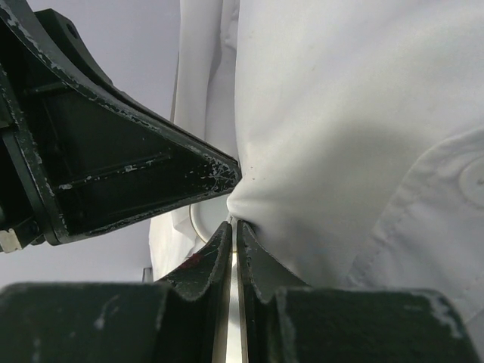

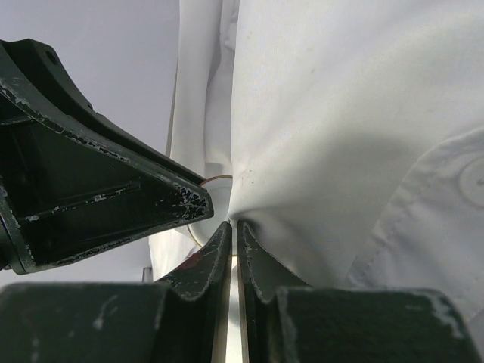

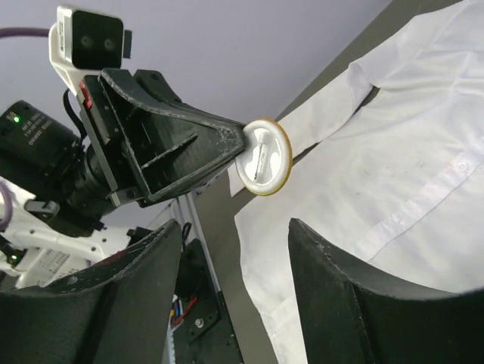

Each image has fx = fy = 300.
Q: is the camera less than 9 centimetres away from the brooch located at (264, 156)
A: No
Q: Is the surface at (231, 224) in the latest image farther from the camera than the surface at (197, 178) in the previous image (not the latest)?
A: Yes
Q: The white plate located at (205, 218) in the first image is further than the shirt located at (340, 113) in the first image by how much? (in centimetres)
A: 11.4 centimetres
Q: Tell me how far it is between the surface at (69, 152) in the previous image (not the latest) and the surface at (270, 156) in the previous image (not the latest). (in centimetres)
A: 8.7 centimetres
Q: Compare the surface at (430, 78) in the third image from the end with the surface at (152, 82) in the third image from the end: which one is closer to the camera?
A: The surface at (430, 78) in the third image from the end
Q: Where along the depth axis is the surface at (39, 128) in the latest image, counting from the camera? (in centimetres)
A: 24.2 centimetres
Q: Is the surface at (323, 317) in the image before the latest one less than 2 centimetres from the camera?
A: No
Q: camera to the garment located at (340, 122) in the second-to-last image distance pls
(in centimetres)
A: 8.8 centimetres
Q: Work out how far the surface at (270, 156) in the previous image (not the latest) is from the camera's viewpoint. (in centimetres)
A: 11.7 centimetres
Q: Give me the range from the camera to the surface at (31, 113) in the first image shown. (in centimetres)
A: 11.5 centimetres
